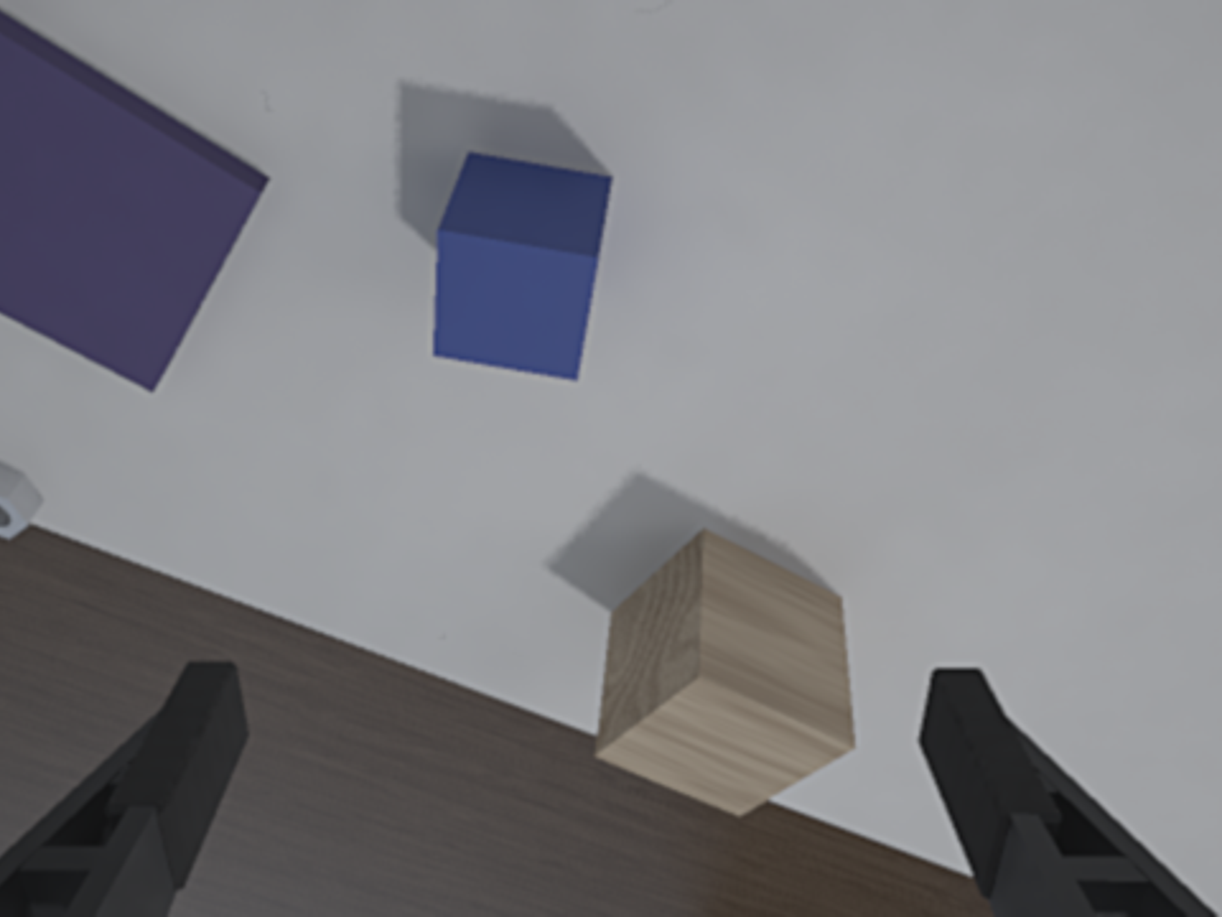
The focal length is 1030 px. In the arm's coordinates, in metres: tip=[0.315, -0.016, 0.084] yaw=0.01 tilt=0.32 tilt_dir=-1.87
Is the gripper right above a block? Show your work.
Block: pixel (518, 266)
Where the gripper would land: (662, 67)
Gap right in the picture ≈ -0.023 m
Gap up in the picture ≈ -0.027 m
Picture right, in the arm's axes = (cos(yaw), sin(yaw)) = (cos(0.01), sin(0.01)) = (1.000, 0.010)
Picture up, in the arm's axes = (-sin(yaw), cos(yaw)) = (-0.010, 1.000)
Move = gap right × picture right + gap up × picture up = -0.023 × (1.000, 0.010) + (-0.027) × (-0.010, 1.000) = (-0.023, -0.027) m
Goal = tip + move = (0.315, -0.016) + (-0.023, -0.027) = (0.292, -0.043) m
Length of the move = √((-0.023)² + (-0.027)²) = 0.035 m
Lined up (within 0.02 m)? 0.035 ≥ 0.02, so no
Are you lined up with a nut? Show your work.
Nut: pixel (1, 490)
Where the gripper would land: (662, 67)
Gap right in the picture ≈ -0.181 m
Gap up in the picture ≈ -0.129 m
Picture right, in the arm's axes = (cos(yaw), sin(yaw)) = (cos(0.01), sin(0.01)) = (1.000, 0.010)
Picture up, in the arm's axes = (-sin(yaw), cos(yaw)) = (-0.010, 1.000)
Move = gap right × picture right + gap up × picture up = -0.181 × (1.000, 0.010) + (-0.129) × (-0.010, 1.000) = (-0.180, -0.131) m
Goal = tip + move = (0.315, -0.016) + (-0.180, -0.131) = (0.135, -0.147) m
Length of the move = √((-0.180)² + (-0.131)²) = 0.223 m
Lined up (within 0.02 m)? 0.223 ≥ 0.02, so no
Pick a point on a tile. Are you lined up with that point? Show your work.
Tile: pixel (47, 189)
Where the gripper would land: (662, 67)
Gap right in the picture ≈ -0.131 m
Gap up in the picture ≈ -0.031 m
Picture right, in the arm's axes = (cos(yaw), sin(yaw)) = (cos(0.01), sin(0.01)) = (1.000, 0.010)
Picture up, in the arm's axes = (-sin(yaw), cos(yaw)) = (-0.010, 1.000)
Move = gap right × picture right + gap up × picture up = -0.131 × (1.000, 0.010) + (-0.031) × (-0.010, 1.000) = (-0.131, -0.032) m
Goal = tip + move = (0.315, -0.016) + (-0.131, -0.032) = (0.184, -0.048) m
Length of the move = √((-0.131)² + (-0.032)²) = 0.135 m
Lined up (within 0.02 m)? 0.135 ≥ 0.02, so no
